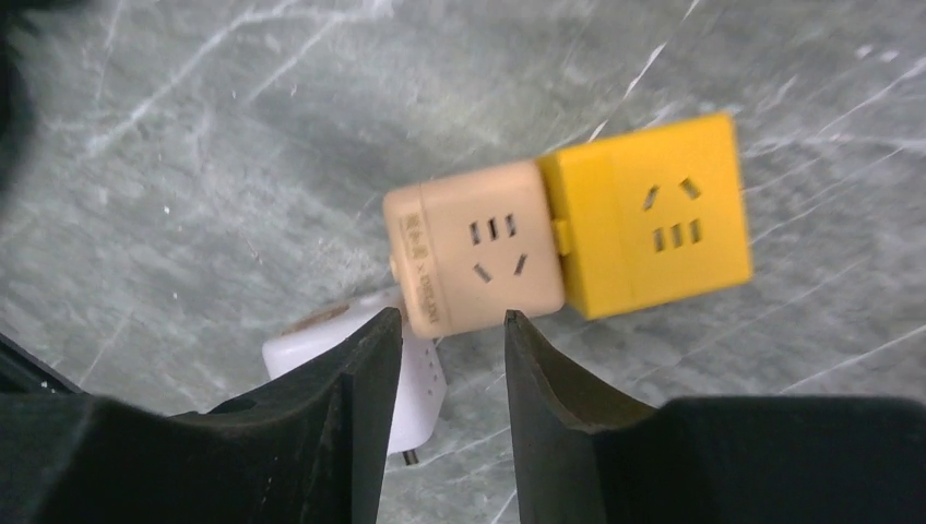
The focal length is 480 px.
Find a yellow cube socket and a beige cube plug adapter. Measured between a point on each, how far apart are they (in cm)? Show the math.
Yellow cube socket: at (644, 188), depth ≈ 15.4 cm
Beige cube plug adapter: at (474, 259), depth ≈ 16.7 cm
Offset in the image plane ≈ 6.0 cm
Depth offset = 16.7 - 15.4 = 1.3 cm
Distance = √(offset in the image plane² + depth offset²) = √(6.0² + 1.3²) = 6.1 cm
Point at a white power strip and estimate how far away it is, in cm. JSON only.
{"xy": [332, 324], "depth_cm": 18.1}
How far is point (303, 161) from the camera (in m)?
0.23
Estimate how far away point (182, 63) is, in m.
0.22
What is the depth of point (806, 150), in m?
0.20
